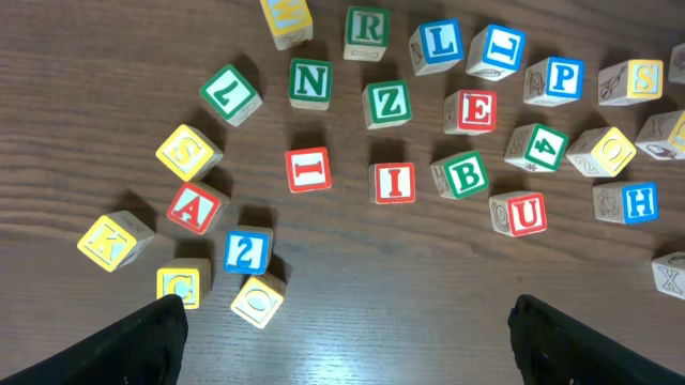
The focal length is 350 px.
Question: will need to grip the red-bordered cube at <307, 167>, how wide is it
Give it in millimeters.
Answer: 30 mm

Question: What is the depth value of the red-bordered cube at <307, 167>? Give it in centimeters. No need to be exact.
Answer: 25 cm

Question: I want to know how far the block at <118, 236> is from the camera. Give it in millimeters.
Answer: 243 mm

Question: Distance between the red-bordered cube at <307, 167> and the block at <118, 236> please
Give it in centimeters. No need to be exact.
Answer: 14 cm

